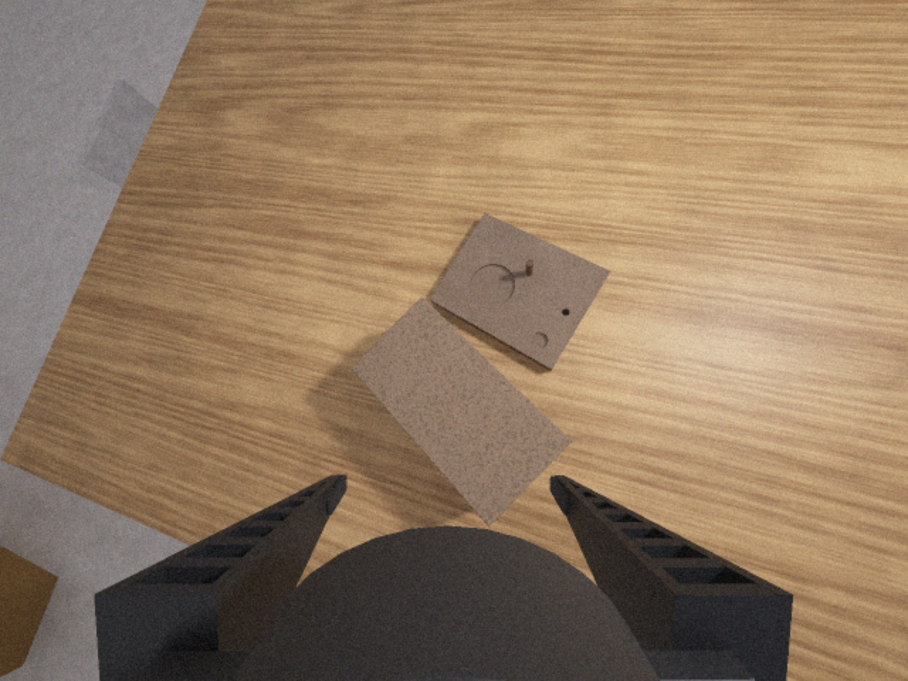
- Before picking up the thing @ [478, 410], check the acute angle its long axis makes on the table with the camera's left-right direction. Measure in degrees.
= 46
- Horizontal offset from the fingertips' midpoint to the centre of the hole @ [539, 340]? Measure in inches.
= 4.3
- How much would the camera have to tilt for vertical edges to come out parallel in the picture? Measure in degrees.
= 74
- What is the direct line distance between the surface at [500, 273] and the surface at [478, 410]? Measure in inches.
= 6.4
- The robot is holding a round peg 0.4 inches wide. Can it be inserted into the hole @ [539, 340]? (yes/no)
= yes
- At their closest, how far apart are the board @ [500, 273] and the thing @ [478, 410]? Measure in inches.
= 0.4
